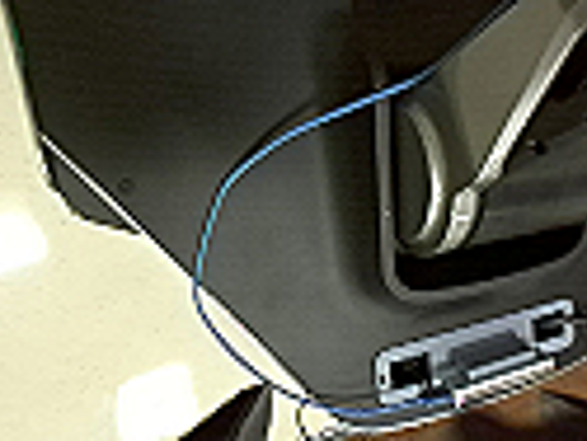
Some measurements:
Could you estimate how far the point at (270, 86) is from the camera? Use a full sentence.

From where the picture was taken, the point at (270, 86) is about 31.1 centimeters away.

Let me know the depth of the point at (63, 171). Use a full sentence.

The point at (63, 171) lies at roughly 30.6 centimeters from the camera.

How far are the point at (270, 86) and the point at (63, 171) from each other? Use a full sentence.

A string stretched from the point at (270, 86) to the point at (63, 171) would measure 15.3 centimeters.

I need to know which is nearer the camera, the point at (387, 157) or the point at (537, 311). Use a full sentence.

In the comparison between the point at (387, 157) and the point at (537, 311), the closer to the camera is the point at (387, 157).

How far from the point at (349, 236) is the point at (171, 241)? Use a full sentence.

The Euclidean distance from the point at (171, 241) to the point at (349, 236) measures 13.4 centimeters.

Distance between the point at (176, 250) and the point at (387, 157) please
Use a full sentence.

The distance separating the point at (176, 250) and the point at (387, 157) is roughly 16.6 centimeters.

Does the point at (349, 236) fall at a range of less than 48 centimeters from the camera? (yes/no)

Yes.

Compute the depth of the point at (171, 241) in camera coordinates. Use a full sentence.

The distance from the camera to the point at (171, 241) is 31.6 centimeters.

